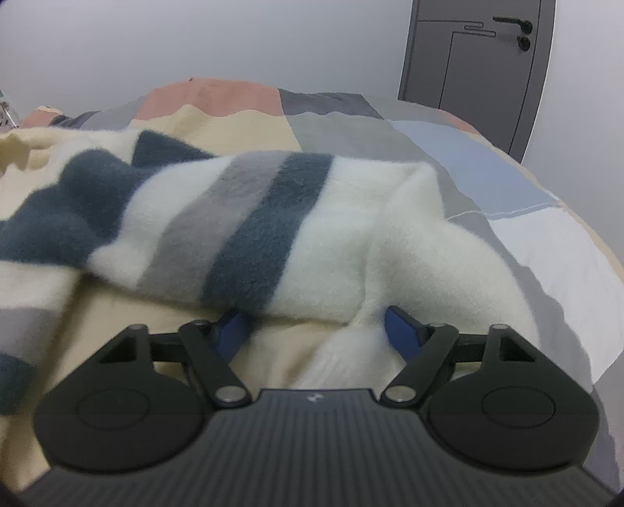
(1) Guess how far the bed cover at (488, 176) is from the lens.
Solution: 0.333 m
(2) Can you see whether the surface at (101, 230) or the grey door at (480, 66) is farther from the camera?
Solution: the grey door at (480, 66)
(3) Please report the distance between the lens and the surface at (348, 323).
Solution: 0.146 m
